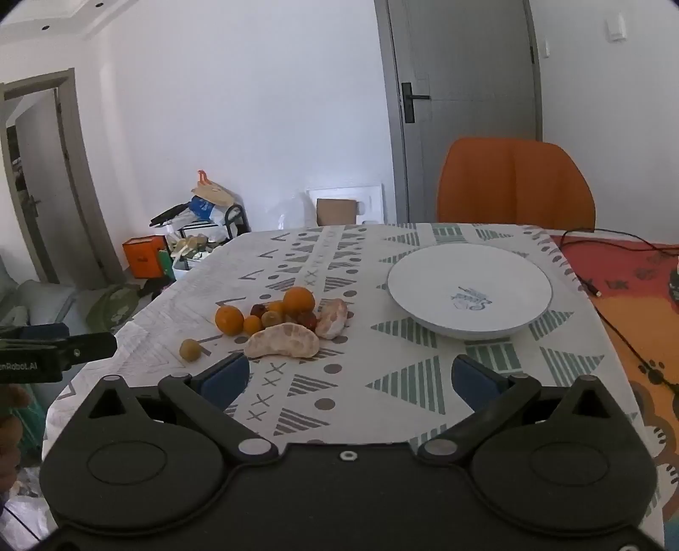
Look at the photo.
Pixel (x=179, y=176) has a depth from the camera of 201 cm.
Relative to the camera, pixel (x=158, y=228) sits at a depth of 198 cm.
When pixel (x=239, y=112) and pixel (x=488, y=468) are compared by distance to the camera, the closer is pixel (x=488, y=468).
The depth at pixel (x=262, y=158) is 185 cm.
